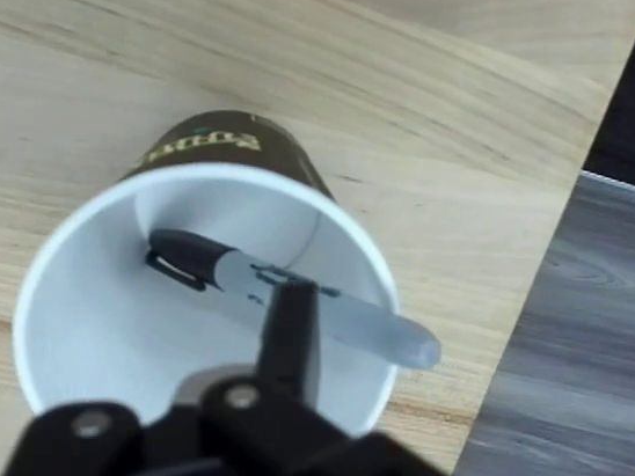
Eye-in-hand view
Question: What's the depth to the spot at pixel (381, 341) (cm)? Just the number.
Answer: 18.8

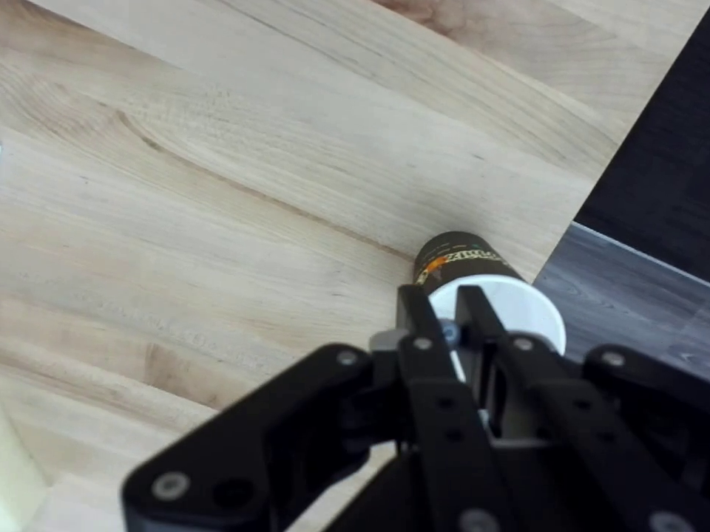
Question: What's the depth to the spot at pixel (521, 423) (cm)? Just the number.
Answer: 11.4

